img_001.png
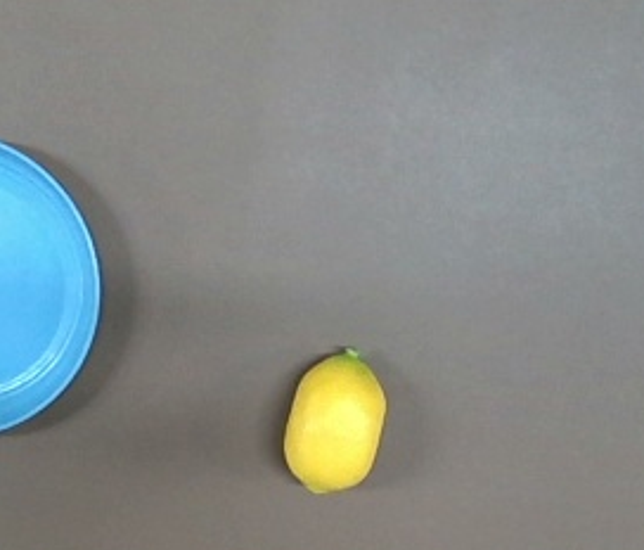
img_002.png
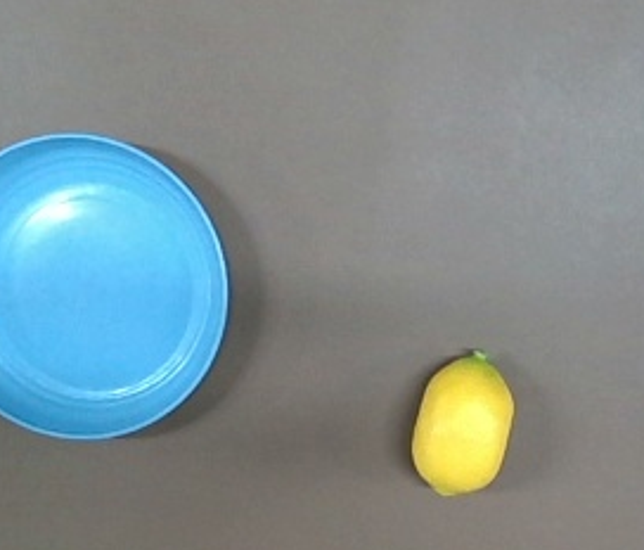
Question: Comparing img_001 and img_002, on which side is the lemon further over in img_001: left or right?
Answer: Left.

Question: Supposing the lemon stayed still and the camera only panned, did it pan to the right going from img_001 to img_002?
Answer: No.

